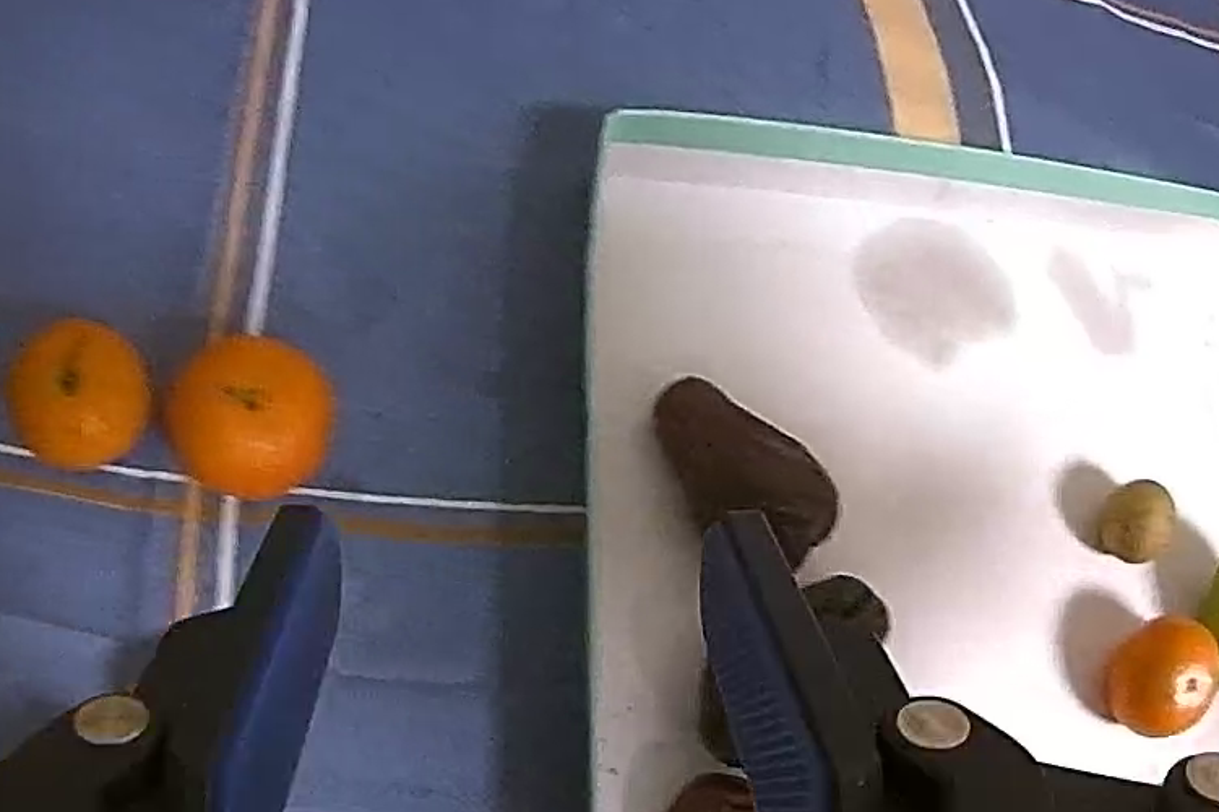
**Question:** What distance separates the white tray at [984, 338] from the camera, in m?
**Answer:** 0.280 m, roughly.

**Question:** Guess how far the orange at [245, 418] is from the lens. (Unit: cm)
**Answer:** About 21.3 cm from the camera.

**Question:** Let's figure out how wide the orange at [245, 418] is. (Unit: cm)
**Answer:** Just about 3.8 cm.

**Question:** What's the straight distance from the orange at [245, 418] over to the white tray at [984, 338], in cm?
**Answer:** About 21.5 cm.

